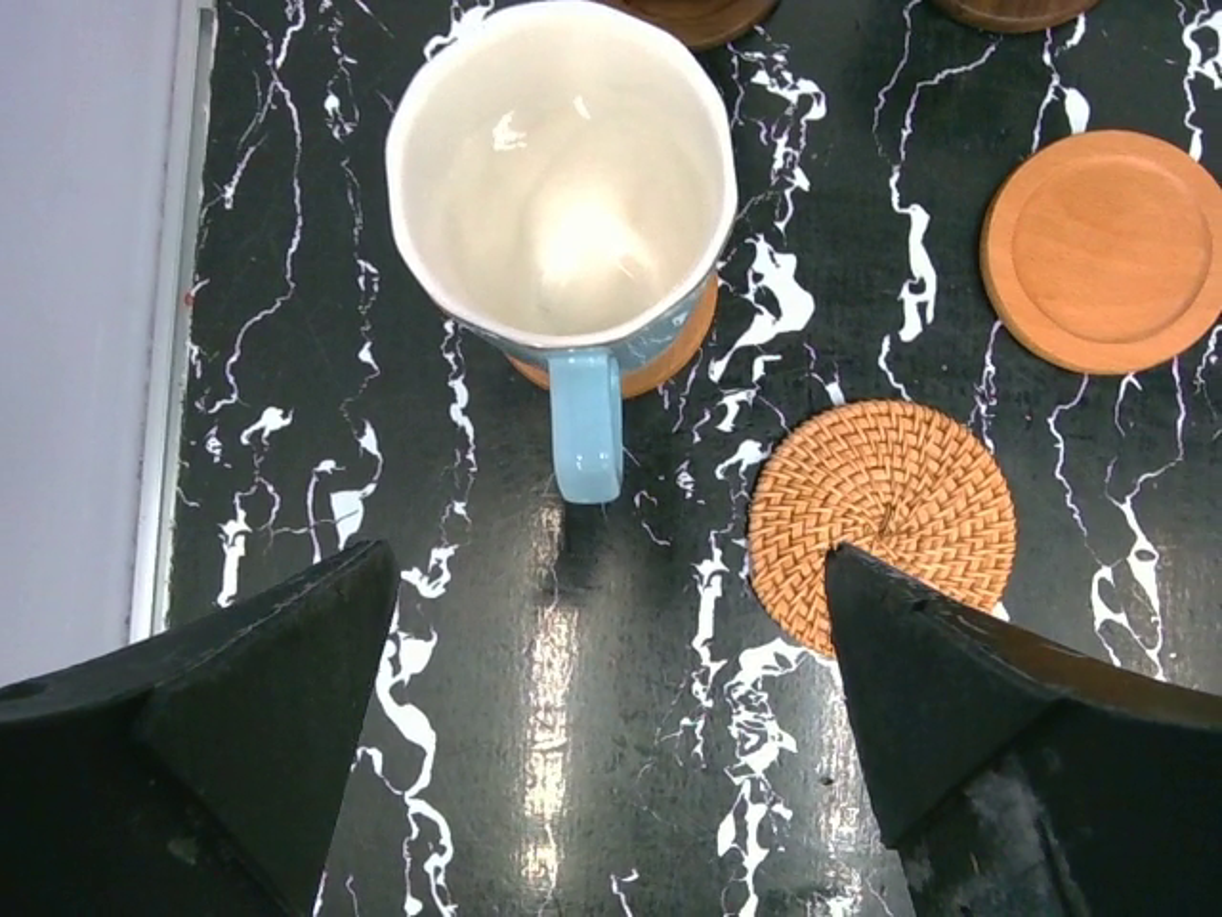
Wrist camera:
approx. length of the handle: 4 centimeters
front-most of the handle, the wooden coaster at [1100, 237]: The handle
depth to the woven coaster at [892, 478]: 27 centimeters
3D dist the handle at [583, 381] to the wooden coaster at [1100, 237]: 22 centimeters
